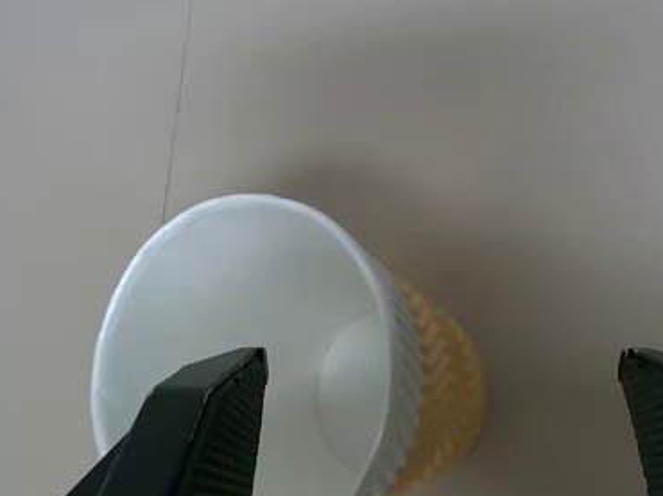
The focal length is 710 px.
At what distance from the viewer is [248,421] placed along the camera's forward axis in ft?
0.303

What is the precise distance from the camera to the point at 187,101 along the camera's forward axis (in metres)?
0.273

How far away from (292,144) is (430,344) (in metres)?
0.113

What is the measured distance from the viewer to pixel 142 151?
0.281 metres

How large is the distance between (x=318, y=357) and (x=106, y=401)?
0.074 m

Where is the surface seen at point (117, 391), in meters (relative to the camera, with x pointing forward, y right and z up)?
(0.148, -0.045, -0.030)

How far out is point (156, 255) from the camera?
0.491 feet

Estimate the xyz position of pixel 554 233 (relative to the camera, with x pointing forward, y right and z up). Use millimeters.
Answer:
(194, 62, 4)

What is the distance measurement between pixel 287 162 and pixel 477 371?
0.100 meters

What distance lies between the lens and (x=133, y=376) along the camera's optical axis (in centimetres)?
15.2

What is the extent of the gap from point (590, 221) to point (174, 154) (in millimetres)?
155

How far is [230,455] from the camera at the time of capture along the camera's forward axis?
8.1cm

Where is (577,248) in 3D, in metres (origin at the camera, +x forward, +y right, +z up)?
(0.190, 0.067, 0.000)

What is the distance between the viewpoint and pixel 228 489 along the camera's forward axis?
7.9cm

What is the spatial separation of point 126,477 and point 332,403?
140 mm

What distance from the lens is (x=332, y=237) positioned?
0.150m

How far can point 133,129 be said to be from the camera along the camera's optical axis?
285mm
